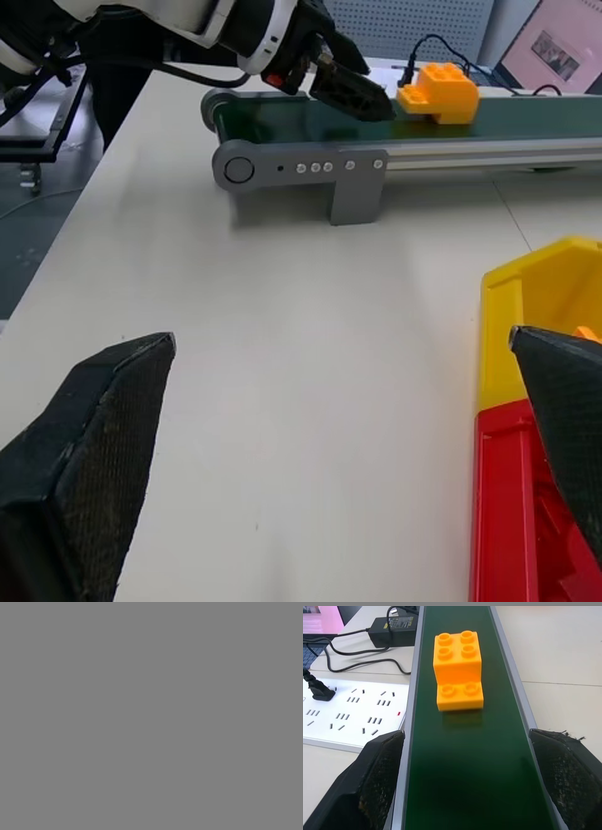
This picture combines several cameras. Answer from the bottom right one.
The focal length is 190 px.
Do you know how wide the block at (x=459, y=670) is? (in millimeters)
32 millimeters.
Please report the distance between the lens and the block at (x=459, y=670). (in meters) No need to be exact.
0.13 meters.
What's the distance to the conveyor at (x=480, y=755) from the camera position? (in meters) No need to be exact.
0.12 meters.
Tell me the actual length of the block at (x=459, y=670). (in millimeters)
59 millimeters.
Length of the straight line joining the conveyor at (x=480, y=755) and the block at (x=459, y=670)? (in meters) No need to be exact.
0.06 meters.
